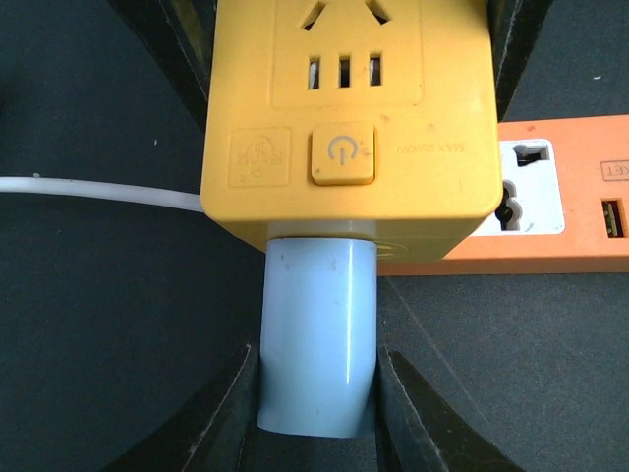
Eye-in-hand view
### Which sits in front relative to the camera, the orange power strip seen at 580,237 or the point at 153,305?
Of the orange power strip seen at 580,237 and the point at 153,305, the lower depth value goes to the orange power strip seen at 580,237.

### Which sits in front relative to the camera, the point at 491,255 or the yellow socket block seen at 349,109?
Of the point at 491,255 and the yellow socket block seen at 349,109, the lower depth value goes to the yellow socket block seen at 349,109.

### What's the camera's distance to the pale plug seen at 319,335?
The distance between the lens and the pale plug seen at 319,335 is 8.2 cm.

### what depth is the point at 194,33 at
The image puts the point at 194,33 at a depth of 8.1 cm.

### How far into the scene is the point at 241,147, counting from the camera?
The camera is separated from the point at 241,147 by 8.0 cm.

